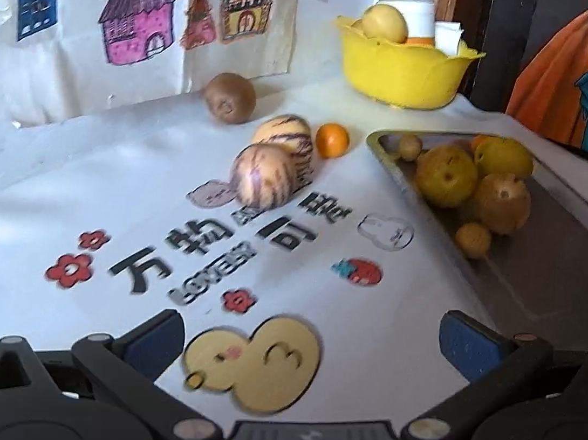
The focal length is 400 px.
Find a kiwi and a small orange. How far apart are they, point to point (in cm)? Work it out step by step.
Kiwi: pixel (231, 99), depth ≈ 38.4 cm
Small orange: pixel (333, 140), depth ≈ 36.0 cm
Offset across the image ≈ 11.1 cm
Depth offset = 38.4 − 36.0 = 2.4 cm
Distance = √(offset across the image² + depth offset²) = √(11.1² + 2.4²) = 11.4 cm
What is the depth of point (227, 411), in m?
0.158
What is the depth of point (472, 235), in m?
0.263
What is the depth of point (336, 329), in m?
0.207
